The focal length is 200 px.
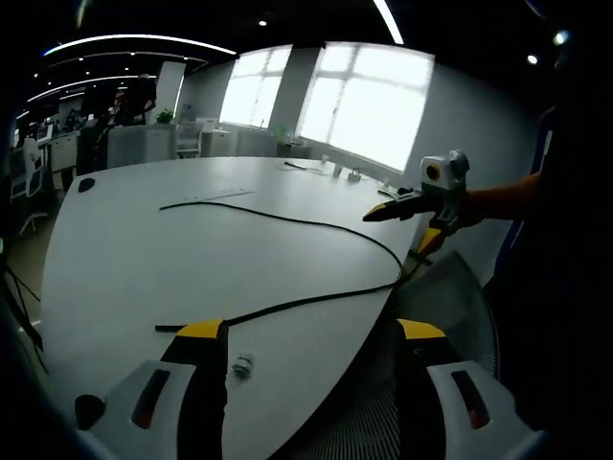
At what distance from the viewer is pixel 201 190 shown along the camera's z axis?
0.64 metres

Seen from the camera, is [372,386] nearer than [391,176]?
Yes

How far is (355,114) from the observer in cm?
245.8

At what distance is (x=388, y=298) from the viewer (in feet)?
1.35

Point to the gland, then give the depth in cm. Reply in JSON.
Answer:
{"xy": [241, 364], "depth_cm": 20.5}

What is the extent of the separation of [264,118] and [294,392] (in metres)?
4.10

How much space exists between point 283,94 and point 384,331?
12.528 feet

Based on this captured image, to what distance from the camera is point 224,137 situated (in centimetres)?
327.9

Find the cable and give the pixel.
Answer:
(288, 305)

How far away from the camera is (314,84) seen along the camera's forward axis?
269.4 cm

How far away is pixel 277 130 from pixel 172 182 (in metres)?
3.01

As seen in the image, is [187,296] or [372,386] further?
[187,296]

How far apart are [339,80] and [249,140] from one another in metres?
1.77

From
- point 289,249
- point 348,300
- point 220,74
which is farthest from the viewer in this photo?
point 220,74

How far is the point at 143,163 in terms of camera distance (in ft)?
2.51

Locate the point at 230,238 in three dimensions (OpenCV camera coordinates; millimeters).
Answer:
(-184, 15, 444)

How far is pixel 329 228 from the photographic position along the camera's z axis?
24.86 inches

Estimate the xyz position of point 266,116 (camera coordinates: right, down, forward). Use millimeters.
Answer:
(-827, -2215, 3385)

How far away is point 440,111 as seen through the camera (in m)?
1.72
